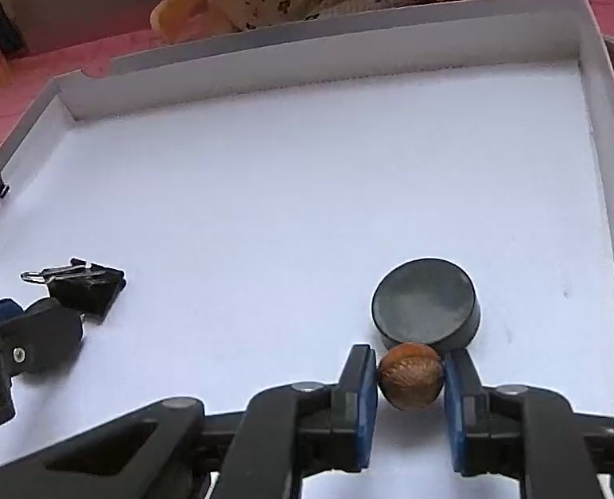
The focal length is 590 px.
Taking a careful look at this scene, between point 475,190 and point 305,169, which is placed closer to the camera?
point 475,190

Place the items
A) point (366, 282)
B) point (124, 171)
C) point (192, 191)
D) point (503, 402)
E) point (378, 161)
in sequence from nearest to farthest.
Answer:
point (503, 402), point (366, 282), point (378, 161), point (192, 191), point (124, 171)

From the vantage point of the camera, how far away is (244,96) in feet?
0.99

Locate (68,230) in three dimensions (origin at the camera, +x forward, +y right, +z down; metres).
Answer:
(0.281, -0.120, -0.008)

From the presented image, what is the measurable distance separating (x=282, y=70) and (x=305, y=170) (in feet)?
0.22

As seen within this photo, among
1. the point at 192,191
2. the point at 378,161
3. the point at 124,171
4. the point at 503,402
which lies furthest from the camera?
the point at 124,171

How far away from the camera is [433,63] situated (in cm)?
26.2

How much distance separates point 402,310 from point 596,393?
0.06m

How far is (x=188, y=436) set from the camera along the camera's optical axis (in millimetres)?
86

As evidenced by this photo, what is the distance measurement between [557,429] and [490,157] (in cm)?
16.0

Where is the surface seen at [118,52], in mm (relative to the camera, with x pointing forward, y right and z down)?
(400, -141, -139)

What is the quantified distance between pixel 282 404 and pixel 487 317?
10.8cm

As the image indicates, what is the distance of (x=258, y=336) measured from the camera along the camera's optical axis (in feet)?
0.69

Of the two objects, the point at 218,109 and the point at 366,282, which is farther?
the point at 218,109

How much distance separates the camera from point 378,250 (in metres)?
0.21

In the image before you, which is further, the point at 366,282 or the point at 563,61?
the point at 563,61

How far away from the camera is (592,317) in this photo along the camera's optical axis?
0.554 ft

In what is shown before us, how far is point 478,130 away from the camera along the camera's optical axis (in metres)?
0.23

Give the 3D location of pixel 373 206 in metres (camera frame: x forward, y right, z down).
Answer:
(0.228, 0.025, -0.017)

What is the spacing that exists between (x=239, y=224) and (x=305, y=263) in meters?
0.04

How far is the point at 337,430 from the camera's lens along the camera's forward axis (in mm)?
95

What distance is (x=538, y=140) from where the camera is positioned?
21.9 cm

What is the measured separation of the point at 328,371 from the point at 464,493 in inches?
2.38
